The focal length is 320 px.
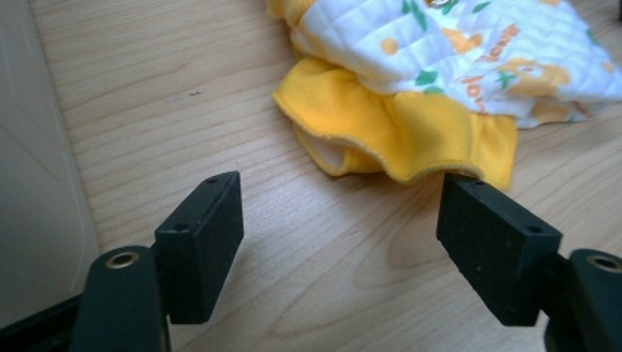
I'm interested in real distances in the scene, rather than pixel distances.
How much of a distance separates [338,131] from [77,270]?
88 millimetres

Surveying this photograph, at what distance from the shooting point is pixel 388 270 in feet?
0.369

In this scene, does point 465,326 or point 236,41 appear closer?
point 465,326

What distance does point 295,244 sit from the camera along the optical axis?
0.375 ft

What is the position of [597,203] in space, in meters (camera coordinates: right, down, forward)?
(0.121, 0.011, 0.133)

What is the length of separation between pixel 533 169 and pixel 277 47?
0.135 m

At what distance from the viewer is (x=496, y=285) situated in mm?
71

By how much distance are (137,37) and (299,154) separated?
111mm

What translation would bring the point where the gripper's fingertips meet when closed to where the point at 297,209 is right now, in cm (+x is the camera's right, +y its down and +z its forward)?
(-1.5, 0.5, 0.7)

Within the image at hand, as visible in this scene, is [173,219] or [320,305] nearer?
[173,219]

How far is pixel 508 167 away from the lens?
0.127 meters

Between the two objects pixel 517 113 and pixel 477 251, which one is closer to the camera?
pixel 477 251

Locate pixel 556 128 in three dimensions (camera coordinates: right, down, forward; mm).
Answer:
(119, -23, 153)

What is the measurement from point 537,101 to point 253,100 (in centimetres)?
12.7

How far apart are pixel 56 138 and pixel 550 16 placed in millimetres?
218

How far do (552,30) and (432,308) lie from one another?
5.36 inches

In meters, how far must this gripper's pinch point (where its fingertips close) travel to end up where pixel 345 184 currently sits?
0.016

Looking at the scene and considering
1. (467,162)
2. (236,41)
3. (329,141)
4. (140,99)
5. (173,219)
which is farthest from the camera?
(236,41)

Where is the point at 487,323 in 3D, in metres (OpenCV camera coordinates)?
(0.059, 0.050, 0.106)

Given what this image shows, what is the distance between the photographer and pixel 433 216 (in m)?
0.124

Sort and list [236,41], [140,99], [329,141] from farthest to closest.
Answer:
[236,41] > [140,99] > [329,141]

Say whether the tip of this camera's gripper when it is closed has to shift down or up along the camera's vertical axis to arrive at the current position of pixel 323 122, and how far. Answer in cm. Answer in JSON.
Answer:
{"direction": "up", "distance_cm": 2.8}

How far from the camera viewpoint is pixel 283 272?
0.358 ft

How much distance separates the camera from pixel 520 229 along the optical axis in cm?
6.5

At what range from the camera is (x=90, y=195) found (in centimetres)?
11.7

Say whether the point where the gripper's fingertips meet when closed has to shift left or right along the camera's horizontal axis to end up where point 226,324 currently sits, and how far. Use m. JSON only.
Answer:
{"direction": "left", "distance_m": 0.036}

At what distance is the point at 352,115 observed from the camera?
0.122 meters
